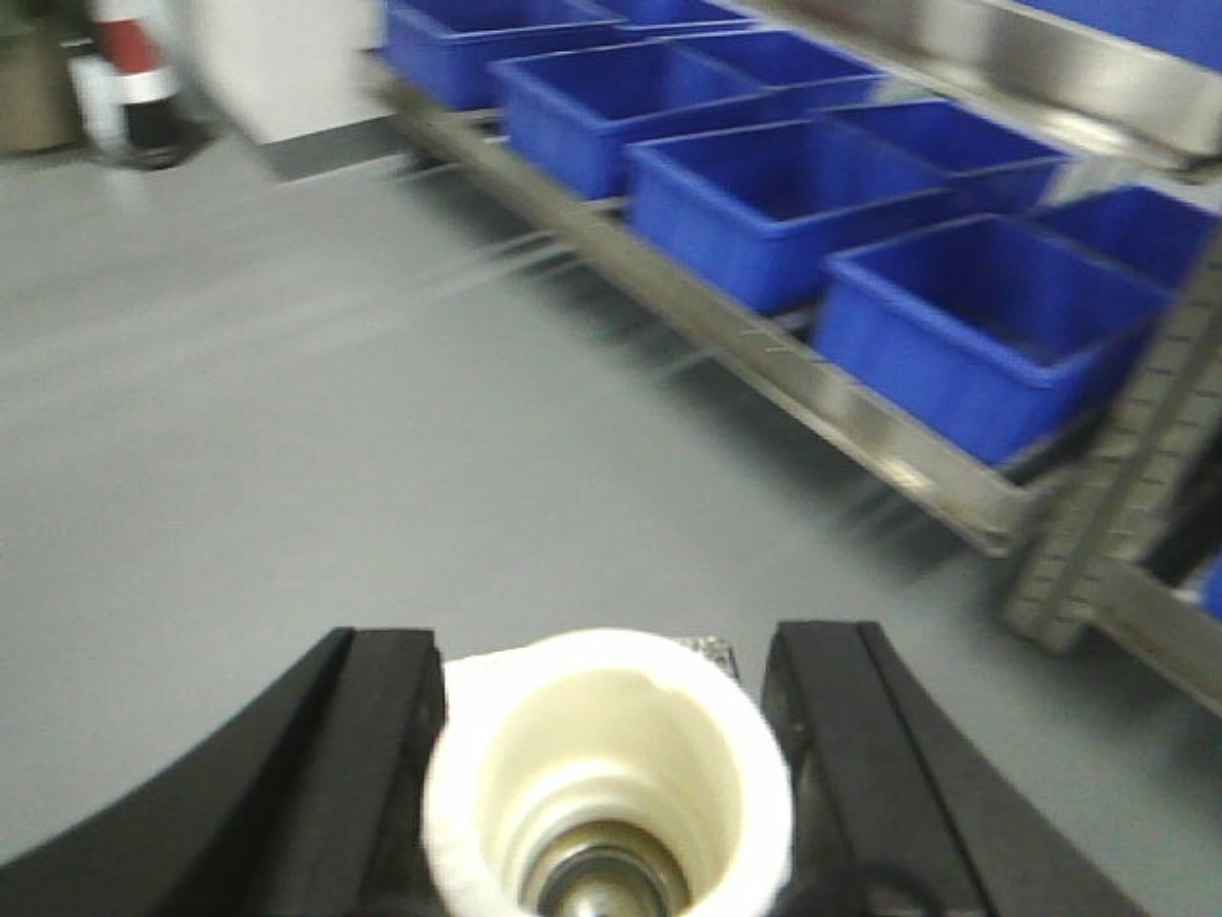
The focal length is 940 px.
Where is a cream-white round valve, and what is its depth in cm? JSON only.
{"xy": [608, 778], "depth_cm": 23.0}
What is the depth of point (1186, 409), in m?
1.143
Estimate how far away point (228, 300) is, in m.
2.035
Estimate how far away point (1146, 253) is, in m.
1.764
